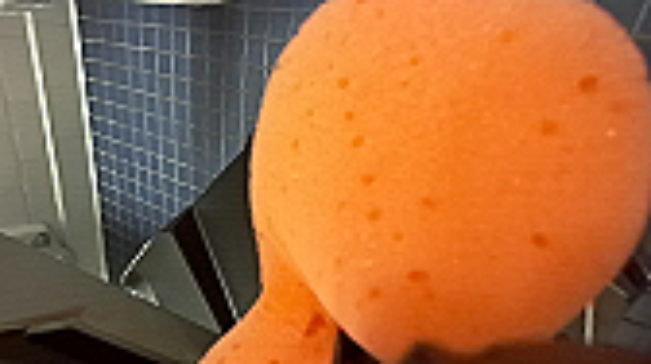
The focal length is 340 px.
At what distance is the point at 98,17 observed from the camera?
2.707 feet

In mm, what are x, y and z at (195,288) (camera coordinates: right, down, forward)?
(-173, 149, 485)

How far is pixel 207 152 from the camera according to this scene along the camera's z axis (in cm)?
77.7

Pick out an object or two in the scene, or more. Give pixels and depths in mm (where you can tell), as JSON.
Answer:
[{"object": "blue floor", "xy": [164, 118], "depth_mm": 813}, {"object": "orange sponge", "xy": [455, 176]}]

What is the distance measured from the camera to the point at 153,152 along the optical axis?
875mm

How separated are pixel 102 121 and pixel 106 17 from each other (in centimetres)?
28.2

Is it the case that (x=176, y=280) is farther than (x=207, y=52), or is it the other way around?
(x=207, y=52)

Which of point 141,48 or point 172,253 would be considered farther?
point 141,48

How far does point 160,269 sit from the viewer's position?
0.52m

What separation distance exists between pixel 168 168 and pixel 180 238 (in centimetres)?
43.2

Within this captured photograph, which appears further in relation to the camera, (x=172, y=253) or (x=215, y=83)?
(x=215, y=83)

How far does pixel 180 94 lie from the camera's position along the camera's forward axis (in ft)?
2.51

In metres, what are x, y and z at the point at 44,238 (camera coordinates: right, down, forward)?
(-0.773, 0.151, 0.956)

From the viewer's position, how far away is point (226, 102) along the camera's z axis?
2.322 feet

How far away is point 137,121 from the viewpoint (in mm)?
870

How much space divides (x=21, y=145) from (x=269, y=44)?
752 millimetres

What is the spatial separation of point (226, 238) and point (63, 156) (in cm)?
78.8

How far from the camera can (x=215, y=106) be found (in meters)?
0.73
